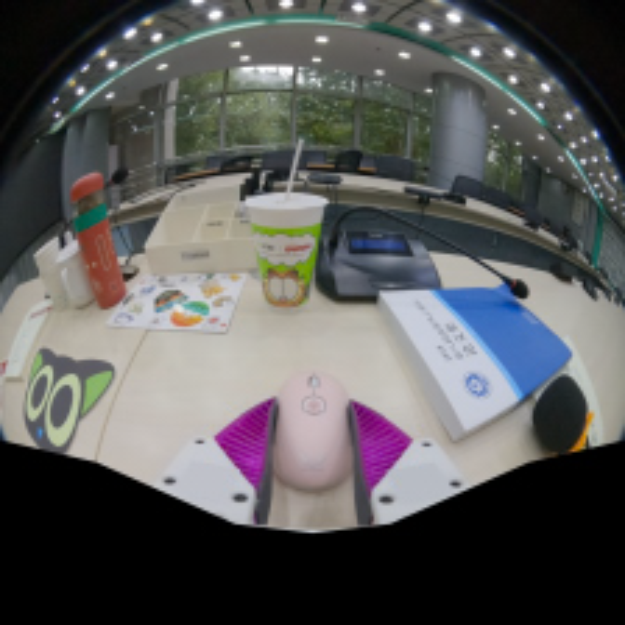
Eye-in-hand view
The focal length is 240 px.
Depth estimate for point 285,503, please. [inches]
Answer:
5.2 in from the camera.
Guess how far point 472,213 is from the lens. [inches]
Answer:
I'd estimate 52.8 in.
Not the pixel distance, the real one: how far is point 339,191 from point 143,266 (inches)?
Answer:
I'd say 45.6 in.
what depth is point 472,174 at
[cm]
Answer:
Around 255.1 cm.
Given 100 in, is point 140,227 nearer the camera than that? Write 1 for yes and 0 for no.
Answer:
1
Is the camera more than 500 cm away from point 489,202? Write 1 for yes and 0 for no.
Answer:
0
